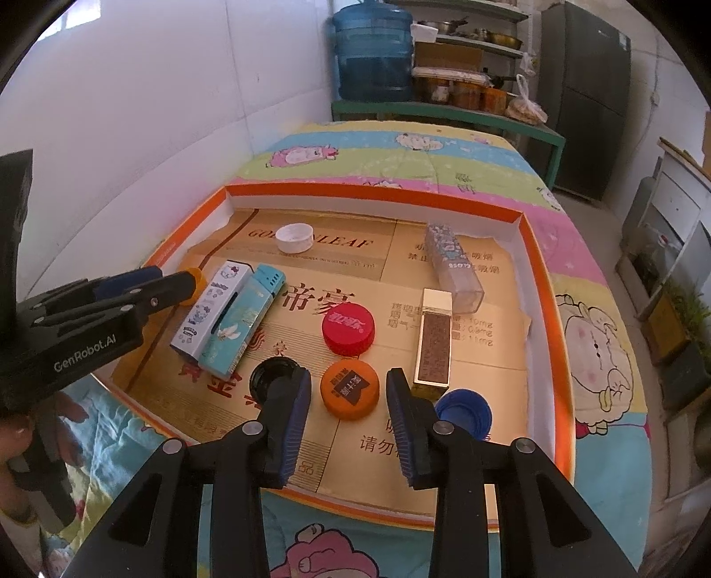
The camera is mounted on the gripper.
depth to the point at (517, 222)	19.9 centimeters.
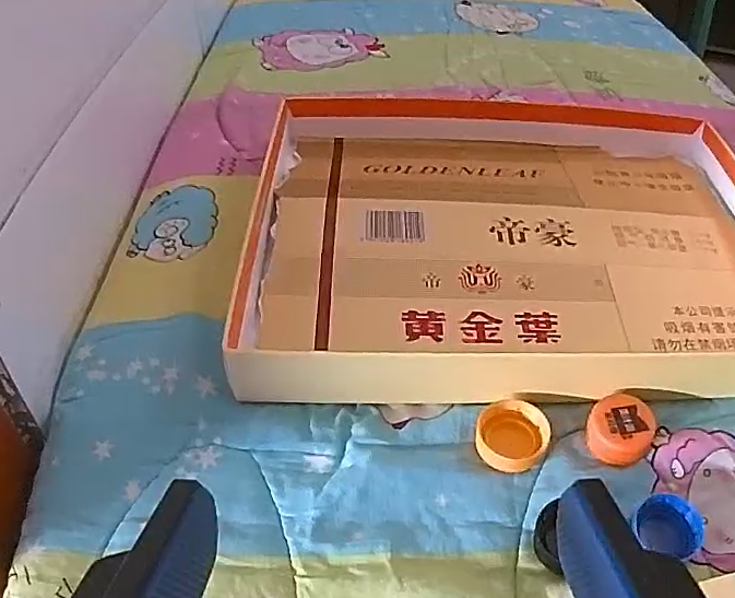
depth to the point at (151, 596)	8.4 centimeters.
